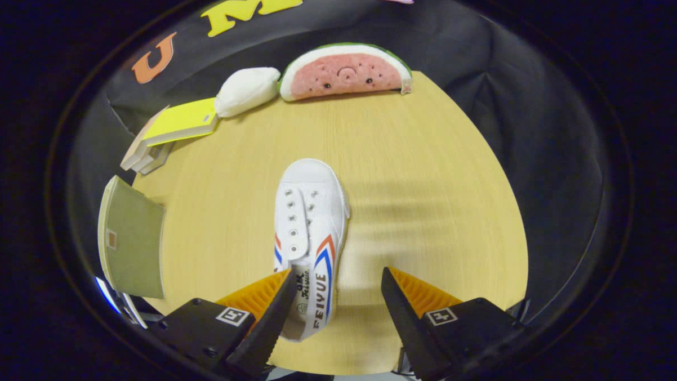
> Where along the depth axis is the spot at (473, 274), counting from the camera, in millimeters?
147 mm from the camera.
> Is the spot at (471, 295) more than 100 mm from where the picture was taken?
Yes
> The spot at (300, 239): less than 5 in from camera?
No
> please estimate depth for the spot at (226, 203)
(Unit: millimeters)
About 280 mm.
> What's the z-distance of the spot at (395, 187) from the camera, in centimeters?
23.4 cm, roughly.
